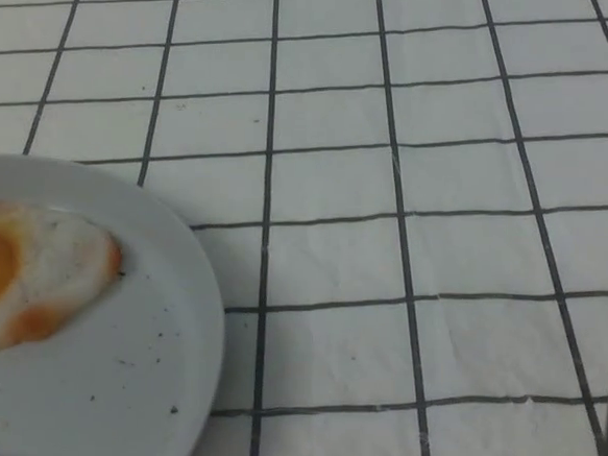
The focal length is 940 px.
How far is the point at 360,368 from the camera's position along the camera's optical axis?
0.280m

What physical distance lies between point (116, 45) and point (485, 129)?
0.170 m

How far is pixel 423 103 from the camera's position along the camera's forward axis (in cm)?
37.1

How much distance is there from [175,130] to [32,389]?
0.128m

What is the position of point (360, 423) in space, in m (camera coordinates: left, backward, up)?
(-0.016, -0.265, -0.055)

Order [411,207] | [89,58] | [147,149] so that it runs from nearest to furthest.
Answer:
[411,207], [147,149], [89,58]

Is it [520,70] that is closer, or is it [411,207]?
[411,207]

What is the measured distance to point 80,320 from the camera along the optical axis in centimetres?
29.9

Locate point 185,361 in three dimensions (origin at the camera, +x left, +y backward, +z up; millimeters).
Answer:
(35, -282, -40)

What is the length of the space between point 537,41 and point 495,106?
0.049m

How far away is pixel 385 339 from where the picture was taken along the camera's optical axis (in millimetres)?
287

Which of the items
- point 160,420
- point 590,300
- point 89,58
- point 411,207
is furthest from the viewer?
point 89,58

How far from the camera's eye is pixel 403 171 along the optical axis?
34.2cm

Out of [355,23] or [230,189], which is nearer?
[230,189]

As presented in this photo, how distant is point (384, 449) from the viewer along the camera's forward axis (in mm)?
259

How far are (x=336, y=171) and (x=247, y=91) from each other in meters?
0.065

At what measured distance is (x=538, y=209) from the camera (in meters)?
0.323

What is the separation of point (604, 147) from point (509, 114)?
0.039m

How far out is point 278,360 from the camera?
28.5 cm

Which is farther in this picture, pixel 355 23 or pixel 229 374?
pixel 355 23

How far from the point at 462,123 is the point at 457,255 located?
7.1cm

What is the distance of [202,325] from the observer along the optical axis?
0.286m

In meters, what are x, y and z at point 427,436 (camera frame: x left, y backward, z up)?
(-0.034, -0.261, -0.057)
